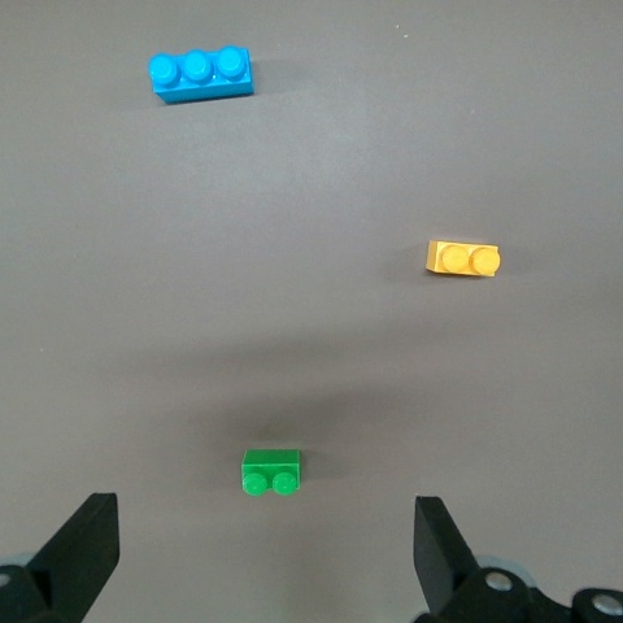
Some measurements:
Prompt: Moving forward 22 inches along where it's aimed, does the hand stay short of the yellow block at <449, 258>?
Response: No

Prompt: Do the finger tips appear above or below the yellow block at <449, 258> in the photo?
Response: In the photo, the finger tips are below the yellow block at <449, 258>.

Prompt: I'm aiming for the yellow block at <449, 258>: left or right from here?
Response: From what I can see, right.

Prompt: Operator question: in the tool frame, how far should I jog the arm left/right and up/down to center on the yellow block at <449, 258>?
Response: Shift 6.2 inches right and 3.6 inches up.

